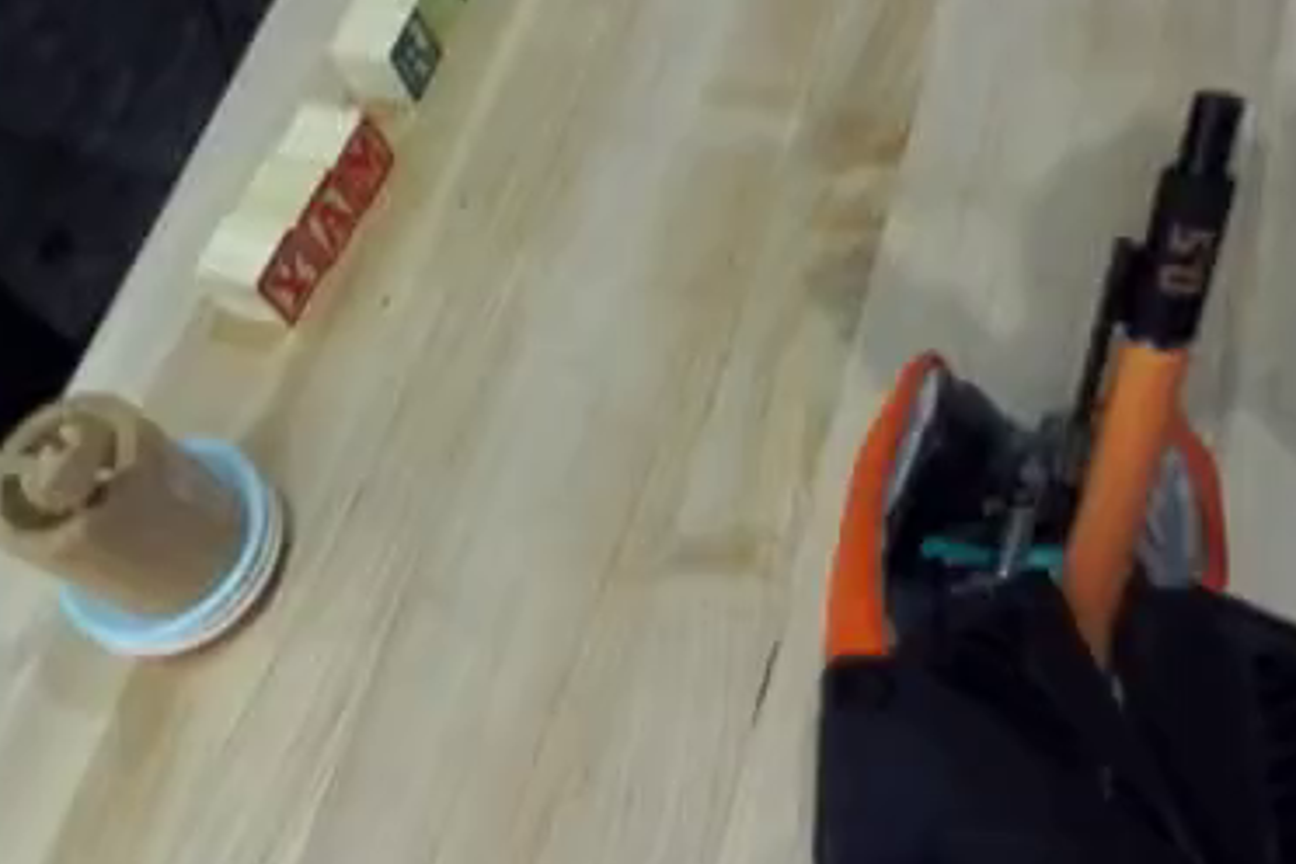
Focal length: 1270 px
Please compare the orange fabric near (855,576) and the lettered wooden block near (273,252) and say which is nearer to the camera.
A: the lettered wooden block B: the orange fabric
B: the orange fabric
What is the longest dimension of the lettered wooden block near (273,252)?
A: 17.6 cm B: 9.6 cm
B: 9.6 cm
